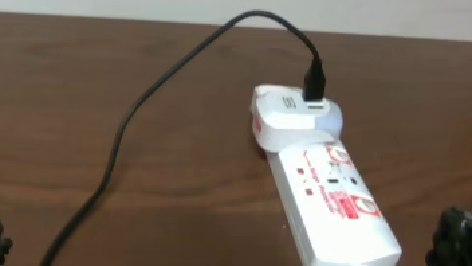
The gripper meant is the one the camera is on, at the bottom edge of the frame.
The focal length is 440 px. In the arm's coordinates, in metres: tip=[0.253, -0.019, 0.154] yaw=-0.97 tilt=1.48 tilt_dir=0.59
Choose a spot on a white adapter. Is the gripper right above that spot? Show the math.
White adapter: pixel (288, 113)
Where the gripper would land: below the image
Error right in the image ≈ 0.071 m
Error up in the image ≈ 0.226 m
Image right, in the arm's axes = (cos(yaw), sin(yaw)) = (cos(-0.97), sin(-0.97)) = (0.565, -0.825)
Image up, in the arm's axes = (-sin(yaw), cos(yaw)) = (0.825, 0.565)
Move = error right × image right + error up × image up = 0.071 × (0.565, -0.825) + 0.226 × (0.825, 0.565) = (0.227, 0.069) m
Goal = tip + move = (0.253, -0.019) + (0.227, 0.069) = (0.480, 0.050) m
Distance to move = √(0.227² + 0.069²) = 0.237 m
Lined up (within 0.02 m)? 0.237 ≥ 0.02, so no
